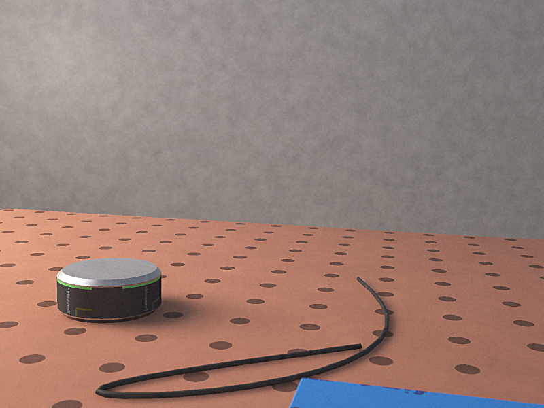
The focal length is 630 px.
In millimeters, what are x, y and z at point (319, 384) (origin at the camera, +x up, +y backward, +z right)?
(-80, -277, 21)

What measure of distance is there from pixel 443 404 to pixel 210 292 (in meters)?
0.351

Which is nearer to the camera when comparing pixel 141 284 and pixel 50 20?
pixel 141 284

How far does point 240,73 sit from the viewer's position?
2.897 m

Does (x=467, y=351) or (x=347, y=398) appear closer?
(x=347, y=398)

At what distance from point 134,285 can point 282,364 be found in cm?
14.4

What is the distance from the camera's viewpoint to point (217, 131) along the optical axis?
9.562 ft

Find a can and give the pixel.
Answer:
[109,290]

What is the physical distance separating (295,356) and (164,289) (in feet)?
0.666

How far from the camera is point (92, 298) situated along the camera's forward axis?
0.484 metres

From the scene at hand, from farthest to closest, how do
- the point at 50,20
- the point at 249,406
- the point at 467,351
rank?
the point at 50,20
the point at 467,351
the point at 249,406

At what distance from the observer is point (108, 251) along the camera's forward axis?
74.8cm

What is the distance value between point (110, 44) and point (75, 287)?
2.486m

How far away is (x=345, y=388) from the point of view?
0.274 m

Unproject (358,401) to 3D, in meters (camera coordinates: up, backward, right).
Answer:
(-0.083, -0.262, 0.036)

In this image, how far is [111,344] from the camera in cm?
44.7

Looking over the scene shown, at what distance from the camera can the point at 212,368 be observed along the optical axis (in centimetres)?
40.5

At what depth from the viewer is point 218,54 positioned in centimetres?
286.7
